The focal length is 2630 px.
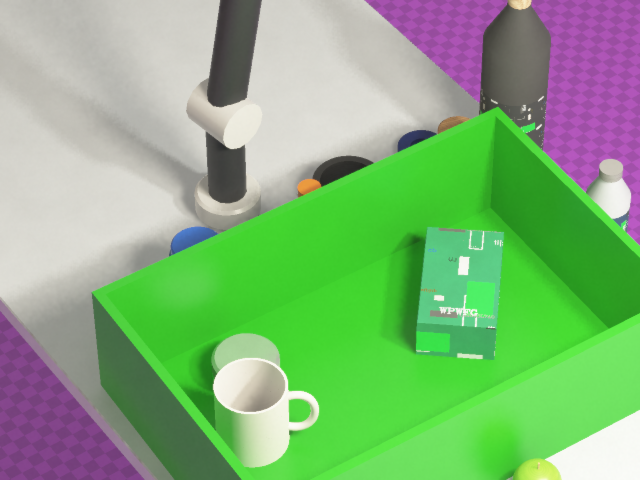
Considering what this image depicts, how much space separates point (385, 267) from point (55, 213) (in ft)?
1.476

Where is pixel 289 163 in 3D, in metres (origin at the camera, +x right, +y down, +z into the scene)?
(-0.041, -0.104, 3.566)

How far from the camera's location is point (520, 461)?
3.172 m

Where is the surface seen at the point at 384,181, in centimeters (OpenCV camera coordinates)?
(8.2, -7.4, 333.6)

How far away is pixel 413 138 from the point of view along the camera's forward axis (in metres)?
3.571

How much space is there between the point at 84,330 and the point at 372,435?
406mm

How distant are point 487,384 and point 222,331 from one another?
34.4cm

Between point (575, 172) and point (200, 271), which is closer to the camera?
point (200, 271)

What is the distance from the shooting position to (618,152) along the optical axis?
4.498 metres

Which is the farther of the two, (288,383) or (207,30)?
(207,30)

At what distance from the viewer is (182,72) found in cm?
369.6

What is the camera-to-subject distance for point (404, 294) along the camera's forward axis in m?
3.391

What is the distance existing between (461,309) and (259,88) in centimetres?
55.1

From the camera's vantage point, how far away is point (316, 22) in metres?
3.769

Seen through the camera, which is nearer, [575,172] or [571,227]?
[571,227]

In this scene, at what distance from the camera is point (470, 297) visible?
10.838 ft

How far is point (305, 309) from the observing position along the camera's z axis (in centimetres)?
337.3
